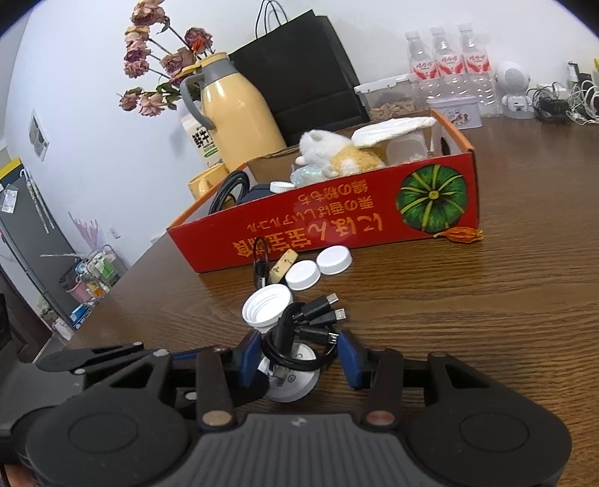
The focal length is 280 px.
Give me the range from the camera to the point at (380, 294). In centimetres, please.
19.7 cm.
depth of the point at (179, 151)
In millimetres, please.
897 mm.
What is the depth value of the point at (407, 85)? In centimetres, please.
41.7 cm.
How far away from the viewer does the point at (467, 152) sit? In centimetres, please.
16.3 cm.
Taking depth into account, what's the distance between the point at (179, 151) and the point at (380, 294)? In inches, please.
38.5 in.
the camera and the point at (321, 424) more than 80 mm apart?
No.
